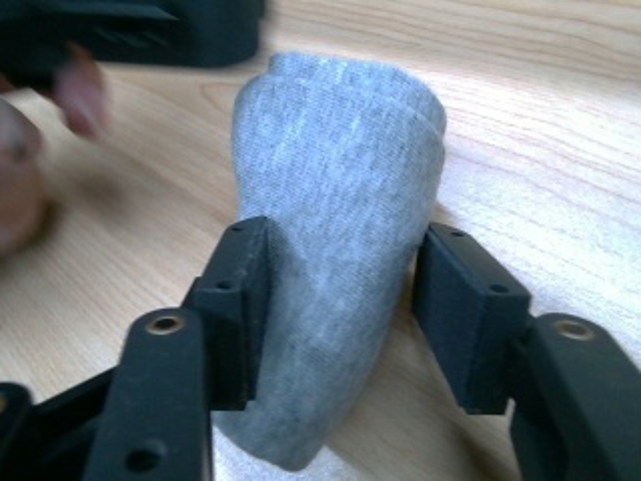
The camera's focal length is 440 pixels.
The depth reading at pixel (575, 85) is 13 cm.
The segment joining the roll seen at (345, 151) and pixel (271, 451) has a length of 6 cm.
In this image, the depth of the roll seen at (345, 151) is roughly 9 cm.
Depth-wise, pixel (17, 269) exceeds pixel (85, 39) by 8 cm.
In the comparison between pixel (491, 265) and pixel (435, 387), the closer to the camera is pixel (491, 265).
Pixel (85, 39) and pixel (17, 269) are 12 cm apart.
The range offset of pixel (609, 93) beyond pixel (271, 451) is 3 cm.
